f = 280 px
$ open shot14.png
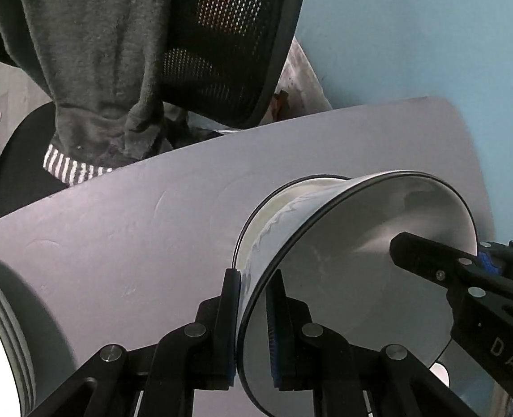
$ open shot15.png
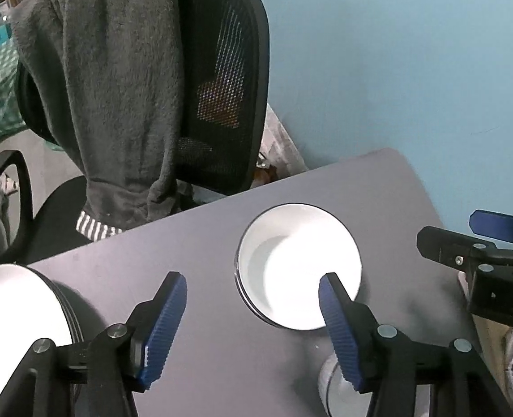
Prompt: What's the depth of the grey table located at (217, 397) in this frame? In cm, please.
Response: From the lens, the grey table located at (217, 397) is about 23cm away.

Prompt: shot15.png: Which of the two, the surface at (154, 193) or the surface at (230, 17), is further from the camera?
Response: Of the surface at (154, 193) and the surface at (230, 17), the one with the larger depth is the surface at (154, 193).

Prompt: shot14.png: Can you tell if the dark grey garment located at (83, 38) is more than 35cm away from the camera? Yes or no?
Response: no

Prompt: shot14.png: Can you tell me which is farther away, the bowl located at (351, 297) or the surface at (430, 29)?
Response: Of the two, the bowl located at (351, 297) and the surface at (430, 29), the farther is the surface at (430, 29).

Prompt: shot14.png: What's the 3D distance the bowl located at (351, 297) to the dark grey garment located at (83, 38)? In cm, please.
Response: Straight-line distance, the bowl located at (351, 297) to the dark grey garment located at (83, 38): 35cm.

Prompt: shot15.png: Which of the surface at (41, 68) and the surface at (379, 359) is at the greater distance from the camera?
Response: Of the surface at (41, 68) and the surface at (379, 359), the one farther from the camera is the surface at (41, 68).

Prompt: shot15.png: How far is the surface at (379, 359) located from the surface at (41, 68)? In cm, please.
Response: A straight line from the surface at (379, 359) to the surface at (41, 68) would be 48cm long.

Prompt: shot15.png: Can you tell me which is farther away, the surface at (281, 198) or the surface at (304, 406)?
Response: Checking the surface at (281, 198) against the surface at (304, 406), the farther from the camera turns out to be the surface at (281, 198).

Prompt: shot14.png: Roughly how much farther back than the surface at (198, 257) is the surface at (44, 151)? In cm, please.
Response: Behind the surface at (198, 257), at a greater camera distance, sits the surface at (44, 151), by 17cm.

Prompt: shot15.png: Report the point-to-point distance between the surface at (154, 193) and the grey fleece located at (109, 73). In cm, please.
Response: The surface at (154, 193) and the grey fleece located at (109, 73) sit about 23cm from each other.

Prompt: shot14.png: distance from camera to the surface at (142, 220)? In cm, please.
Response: The distance from the camera to the surface at (142, 220) is 18cm.

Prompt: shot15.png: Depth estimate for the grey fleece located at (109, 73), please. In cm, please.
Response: From where the picture was taken, the grey fleece located at (109, 73) is about 30cm away.

